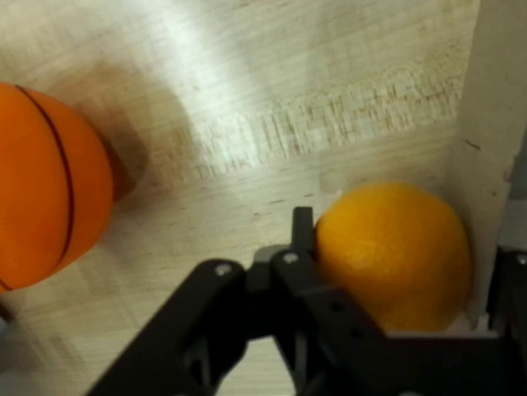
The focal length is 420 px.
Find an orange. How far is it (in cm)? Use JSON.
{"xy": [392, 240], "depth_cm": 12.8}
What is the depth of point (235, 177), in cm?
20.0
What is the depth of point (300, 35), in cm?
16.8
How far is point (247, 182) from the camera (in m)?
0.199
